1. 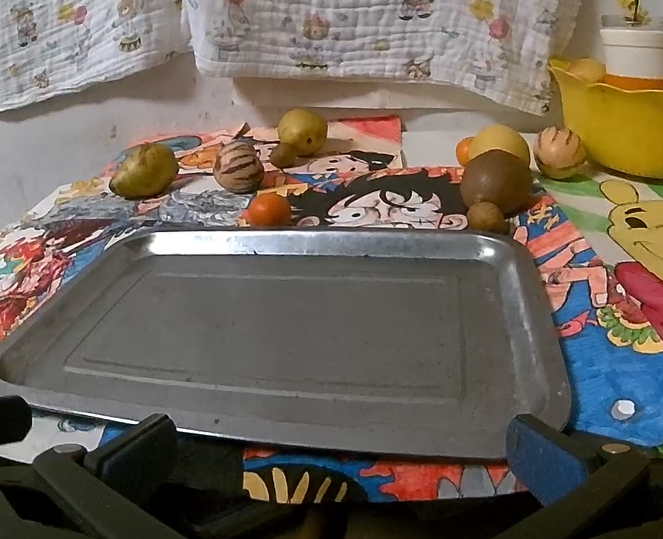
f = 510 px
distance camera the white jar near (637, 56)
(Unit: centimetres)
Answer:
40.2 centimeters
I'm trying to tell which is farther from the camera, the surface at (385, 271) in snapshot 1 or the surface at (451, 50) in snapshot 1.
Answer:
the surface at (451, 50) in snapshot 1
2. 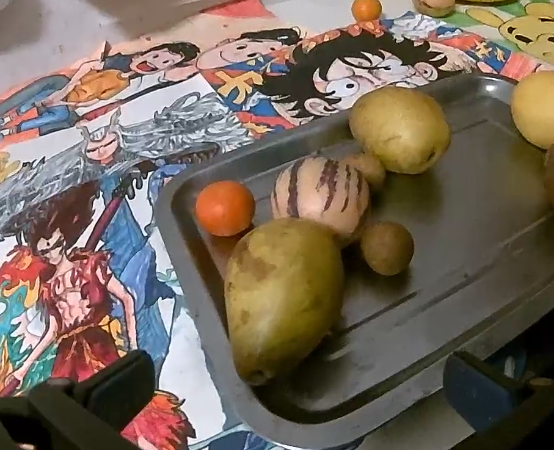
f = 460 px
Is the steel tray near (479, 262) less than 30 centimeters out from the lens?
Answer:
yes
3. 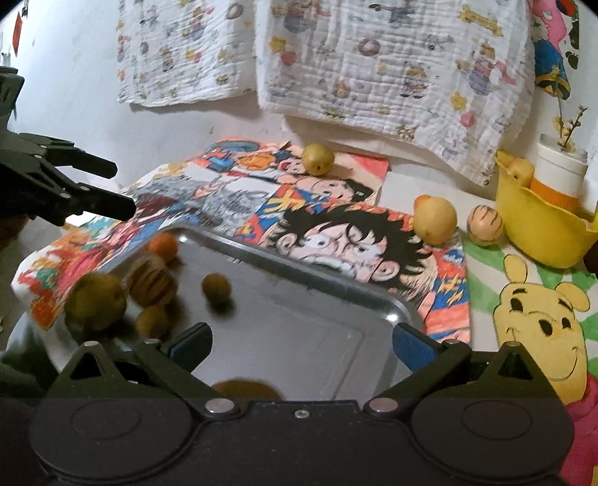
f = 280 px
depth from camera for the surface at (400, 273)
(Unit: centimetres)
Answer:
28.3 centimeters
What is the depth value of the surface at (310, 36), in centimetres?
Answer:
35.2 centimeters
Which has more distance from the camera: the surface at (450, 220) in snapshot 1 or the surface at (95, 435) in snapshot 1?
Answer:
the surface at (450, 220) in snapshot 1
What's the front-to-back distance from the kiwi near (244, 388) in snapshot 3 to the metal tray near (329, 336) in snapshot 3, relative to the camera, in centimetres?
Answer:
8.3 centimeters
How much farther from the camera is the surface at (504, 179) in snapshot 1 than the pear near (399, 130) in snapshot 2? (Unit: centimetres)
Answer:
11.8 centimeters
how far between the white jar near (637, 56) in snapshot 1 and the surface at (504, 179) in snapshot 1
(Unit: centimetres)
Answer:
22.0 centimeters
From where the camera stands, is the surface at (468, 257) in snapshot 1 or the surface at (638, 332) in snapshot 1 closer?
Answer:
the surface at (638, 332) in snapshot 1
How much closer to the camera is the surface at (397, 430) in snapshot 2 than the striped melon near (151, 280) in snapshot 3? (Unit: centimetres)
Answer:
3.7 centimeters
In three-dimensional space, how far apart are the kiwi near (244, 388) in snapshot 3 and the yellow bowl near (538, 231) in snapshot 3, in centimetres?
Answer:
36.3 centimeters
